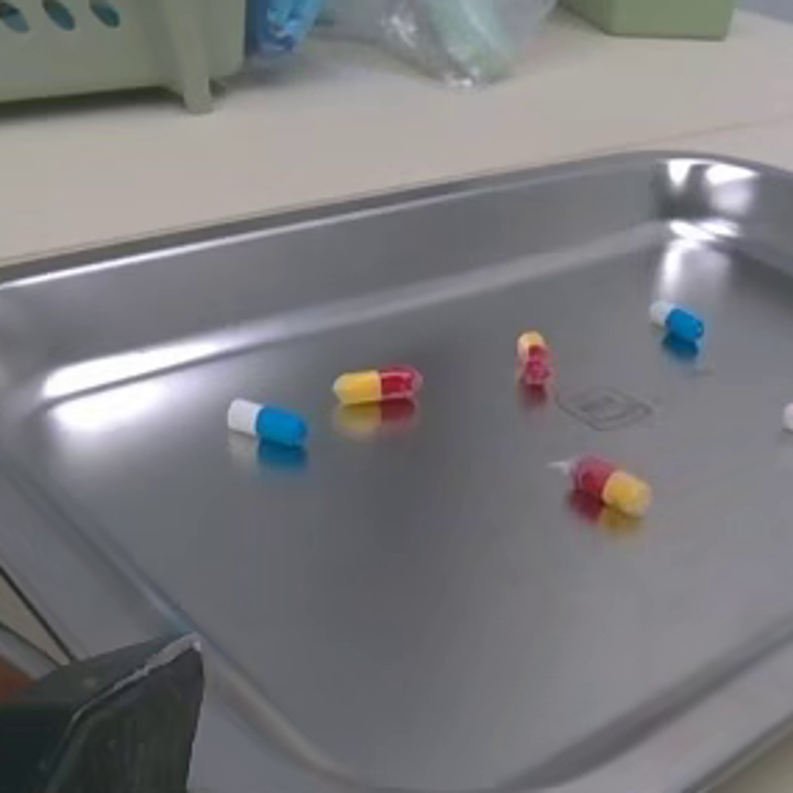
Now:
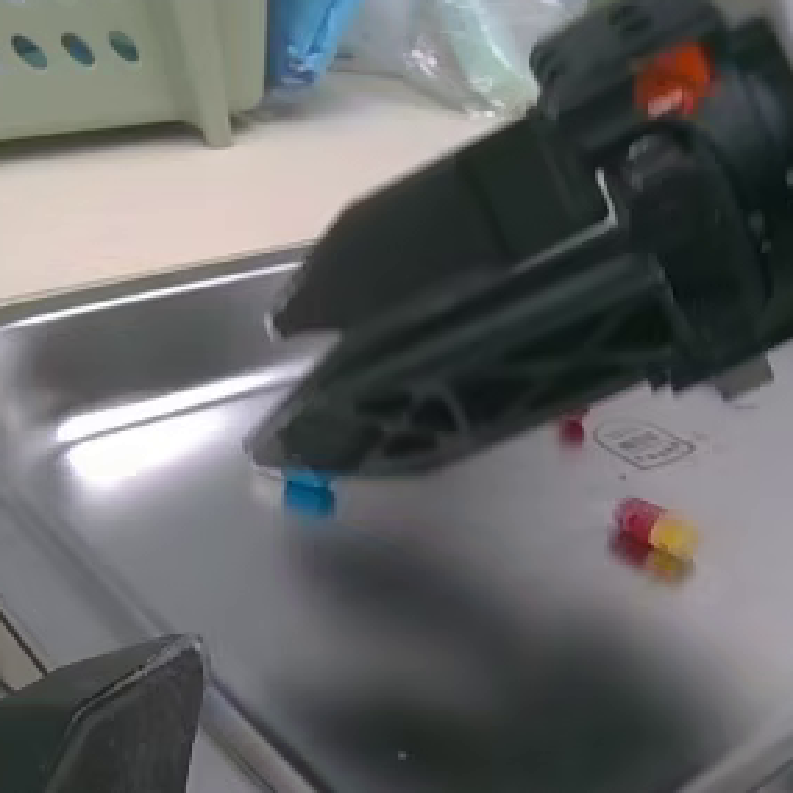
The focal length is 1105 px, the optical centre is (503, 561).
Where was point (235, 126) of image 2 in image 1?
[214, 92]
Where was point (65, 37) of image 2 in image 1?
[46, 2]
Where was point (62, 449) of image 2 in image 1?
[48, 406]
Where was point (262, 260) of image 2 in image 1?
[241, 226]
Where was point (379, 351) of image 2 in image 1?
moved
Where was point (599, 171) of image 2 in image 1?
moved
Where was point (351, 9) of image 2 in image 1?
out of view
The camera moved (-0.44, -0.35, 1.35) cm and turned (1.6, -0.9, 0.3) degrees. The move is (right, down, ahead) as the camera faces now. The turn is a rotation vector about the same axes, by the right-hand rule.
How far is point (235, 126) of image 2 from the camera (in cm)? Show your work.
Same point in image 1: (214, 92)
Lens distortion: small
Without the rotation = (214, 92) rotated by (-1.6, 0.9, -0.3) degrees = (233, 131)
Disparity in y = 131 − 126 = 5 px, too small to triangulate
Depth by eye ≈ 48.9 cm
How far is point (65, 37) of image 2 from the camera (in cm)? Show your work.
Same point in image 1: (46, 2)
Lens distortion: small
Without the rotation = (46, 2) rotated by (-1.6, 0.9, -0.3) degrees = (69, 46)
Disparity in y = 46 − 37 = 9 px, too small to triangulate
Depth by eye ≈ 41.2 cm
